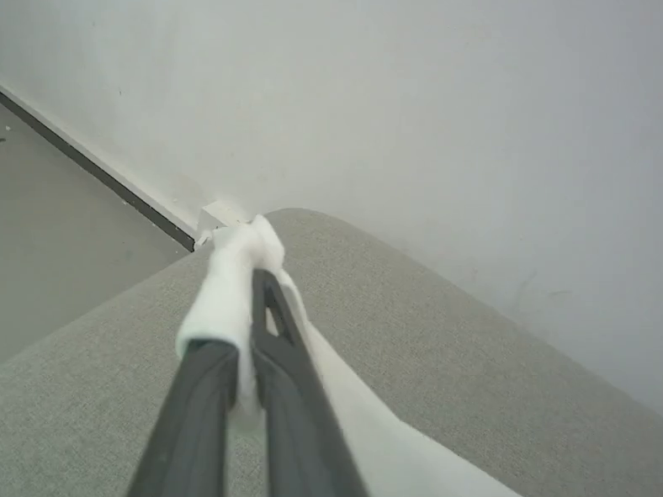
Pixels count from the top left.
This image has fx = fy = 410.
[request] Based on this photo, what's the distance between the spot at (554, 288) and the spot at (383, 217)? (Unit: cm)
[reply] 23.5cm
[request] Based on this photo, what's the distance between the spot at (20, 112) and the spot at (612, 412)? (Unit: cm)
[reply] 156.9cm
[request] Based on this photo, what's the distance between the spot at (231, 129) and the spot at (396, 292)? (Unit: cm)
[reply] 44.9cm
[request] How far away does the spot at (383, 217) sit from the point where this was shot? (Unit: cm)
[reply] 64.6cm
